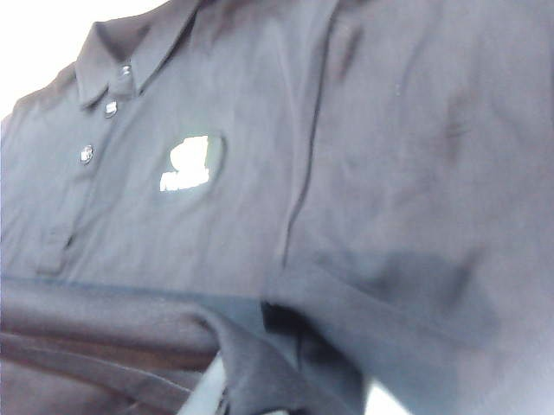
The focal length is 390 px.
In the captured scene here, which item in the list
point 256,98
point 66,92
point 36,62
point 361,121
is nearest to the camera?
point 361,121

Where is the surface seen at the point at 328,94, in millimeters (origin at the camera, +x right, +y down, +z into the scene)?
(24, -59, 207)

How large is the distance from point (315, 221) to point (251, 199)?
0.138 feet

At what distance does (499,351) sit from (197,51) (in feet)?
0.872

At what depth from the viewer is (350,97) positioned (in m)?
0.197

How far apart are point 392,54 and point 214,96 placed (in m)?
0.117

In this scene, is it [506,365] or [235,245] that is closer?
[506,365]

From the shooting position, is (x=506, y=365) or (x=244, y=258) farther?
(x=244, y=258)

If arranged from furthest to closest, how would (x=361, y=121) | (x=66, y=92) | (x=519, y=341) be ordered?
(x=66, y=92)
(x=361, y=121)
(x=519, y=341)

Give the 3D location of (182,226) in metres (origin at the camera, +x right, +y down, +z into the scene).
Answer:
(-0.055, 0.011, 0.217)

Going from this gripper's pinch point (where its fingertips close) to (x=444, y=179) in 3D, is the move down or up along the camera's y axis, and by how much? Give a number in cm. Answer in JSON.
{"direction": "up", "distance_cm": 4.8}

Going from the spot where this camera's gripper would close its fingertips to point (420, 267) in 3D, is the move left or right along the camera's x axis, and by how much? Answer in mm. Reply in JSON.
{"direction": "right", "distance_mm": 61}

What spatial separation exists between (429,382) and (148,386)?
0.132 m

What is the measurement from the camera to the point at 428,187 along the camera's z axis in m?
0.155

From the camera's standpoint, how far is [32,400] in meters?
0.233

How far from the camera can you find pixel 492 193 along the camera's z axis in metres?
0.144

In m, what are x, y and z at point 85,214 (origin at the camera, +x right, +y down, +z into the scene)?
(-0.136, 0.006, 0.273)

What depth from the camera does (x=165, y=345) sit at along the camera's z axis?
0.603 ft

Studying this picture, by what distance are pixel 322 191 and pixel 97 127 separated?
0.741 ft

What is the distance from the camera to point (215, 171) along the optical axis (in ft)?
0.733

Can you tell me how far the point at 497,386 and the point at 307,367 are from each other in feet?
0.215

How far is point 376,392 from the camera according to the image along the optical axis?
0.473 feet

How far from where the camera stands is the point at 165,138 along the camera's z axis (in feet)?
0.869

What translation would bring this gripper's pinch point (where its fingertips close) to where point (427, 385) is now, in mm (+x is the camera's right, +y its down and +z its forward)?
(58, 24, 38)

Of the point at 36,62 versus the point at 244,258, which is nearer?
the point at 244,258

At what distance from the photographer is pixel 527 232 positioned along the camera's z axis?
13.2 cm

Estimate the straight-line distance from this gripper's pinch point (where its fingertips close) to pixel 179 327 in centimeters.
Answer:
9.7
